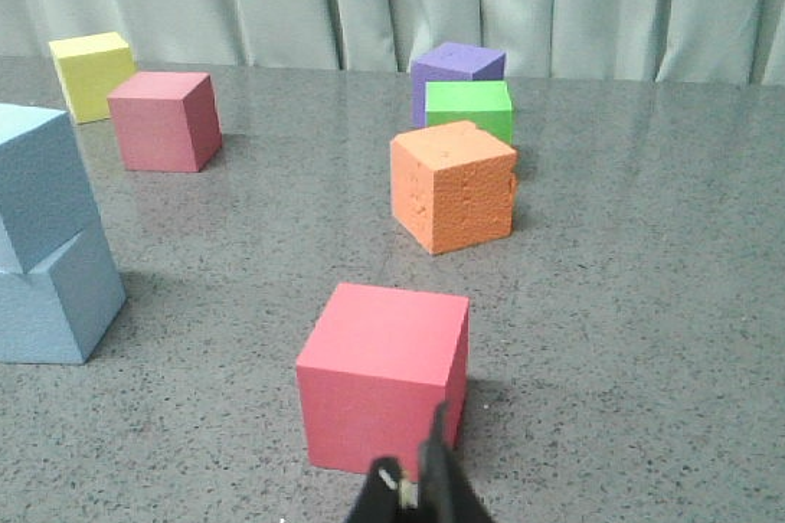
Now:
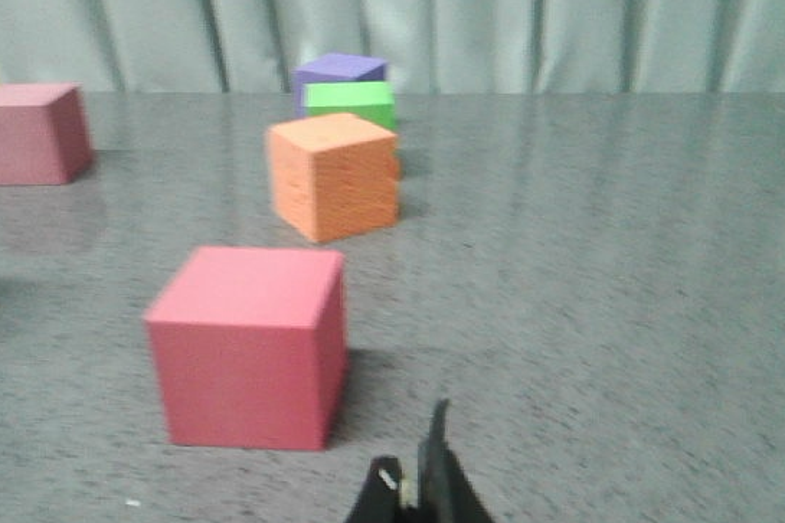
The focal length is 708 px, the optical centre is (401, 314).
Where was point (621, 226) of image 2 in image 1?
[742, 254]
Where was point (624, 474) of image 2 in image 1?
out of view
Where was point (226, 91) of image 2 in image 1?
[342, 68]
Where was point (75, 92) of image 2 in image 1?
[207, 83]
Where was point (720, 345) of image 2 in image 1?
out of view
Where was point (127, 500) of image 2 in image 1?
[276, 518]
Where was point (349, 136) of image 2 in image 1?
[470, 151]
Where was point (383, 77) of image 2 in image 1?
[503, 73]
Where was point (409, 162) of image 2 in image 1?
[523, 161]
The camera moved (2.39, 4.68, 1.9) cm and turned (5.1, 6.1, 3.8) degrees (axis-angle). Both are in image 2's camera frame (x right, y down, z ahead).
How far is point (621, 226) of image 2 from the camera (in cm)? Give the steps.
In image 1: (742, 254)
Lens distortion: small
Corrected for the turn = (742, 254) rotated by (-5.1, -6.1, -3.8) degrees = (650, 299)
Shift in y = 299 − 226 = 73 px
Pixels from centre = 299 − 314 = -15 px
Depth = (focal length × move down − pixels from centre × move ahead) ÷ shift = (708 × 4.68 − (-15) × 1.9) ÷ 73 = (3313.44 − (-28.5)) ÷ 73 = 3341.94 ÷ 73 = 45.8 cm
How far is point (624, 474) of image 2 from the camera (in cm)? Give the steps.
In image 1: out of view, so can't triangulate
Depth by eye ≈ 26.7 cm
